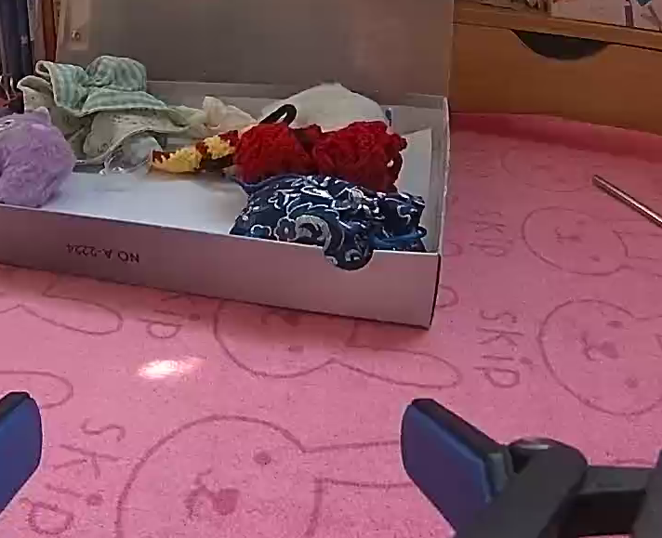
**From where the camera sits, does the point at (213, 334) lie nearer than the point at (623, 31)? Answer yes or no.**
yes

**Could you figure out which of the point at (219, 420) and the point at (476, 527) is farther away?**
the point at (219, 420)

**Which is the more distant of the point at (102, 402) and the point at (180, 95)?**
the point at (180, 95)

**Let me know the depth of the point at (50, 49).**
22.0 inches

